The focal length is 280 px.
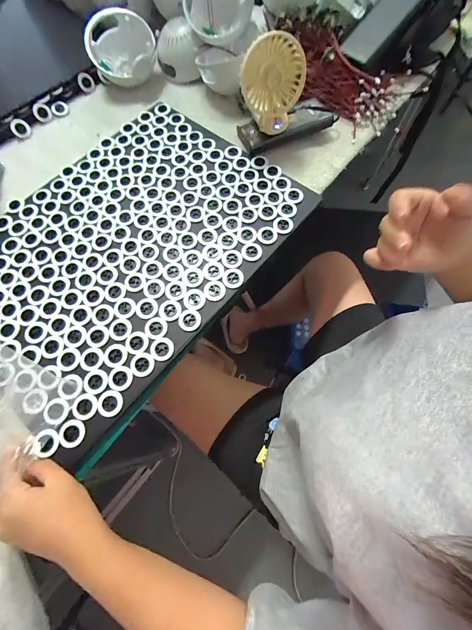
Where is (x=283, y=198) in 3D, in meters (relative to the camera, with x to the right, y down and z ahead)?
(0.073, -0.180, 0.437)

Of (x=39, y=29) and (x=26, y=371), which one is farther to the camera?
(x=39, y=29)

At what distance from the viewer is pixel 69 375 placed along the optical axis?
1.098 feet

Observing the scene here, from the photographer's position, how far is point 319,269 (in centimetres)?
75.6

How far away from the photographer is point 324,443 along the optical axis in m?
0.24

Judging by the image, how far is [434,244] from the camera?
27.8cm

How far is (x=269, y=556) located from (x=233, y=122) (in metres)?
1.24

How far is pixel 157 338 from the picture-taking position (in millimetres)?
351

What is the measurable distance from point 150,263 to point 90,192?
16.4 cm

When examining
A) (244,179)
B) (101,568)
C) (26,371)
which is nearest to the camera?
(101,568)

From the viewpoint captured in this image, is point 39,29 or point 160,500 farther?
point 160,500

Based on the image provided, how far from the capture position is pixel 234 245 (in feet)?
1.32

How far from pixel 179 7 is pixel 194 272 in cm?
48.1

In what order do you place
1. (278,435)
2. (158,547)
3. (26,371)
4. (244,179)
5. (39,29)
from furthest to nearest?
(158,547) → (39,29) → (244,179) → (278,435) → (26,371)

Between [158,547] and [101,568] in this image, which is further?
[158,547]

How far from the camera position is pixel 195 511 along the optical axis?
1.01 meters

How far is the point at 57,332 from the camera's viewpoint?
35.6 cm

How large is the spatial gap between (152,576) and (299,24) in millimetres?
875

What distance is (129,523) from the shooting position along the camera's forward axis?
0.92 meters

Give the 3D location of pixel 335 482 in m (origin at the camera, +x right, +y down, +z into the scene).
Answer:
(0.075, 0.126, 0.213)

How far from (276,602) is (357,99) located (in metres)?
0.72

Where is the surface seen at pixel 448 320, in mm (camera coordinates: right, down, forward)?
(198, 5, 264)

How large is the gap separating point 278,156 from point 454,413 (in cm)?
43.8
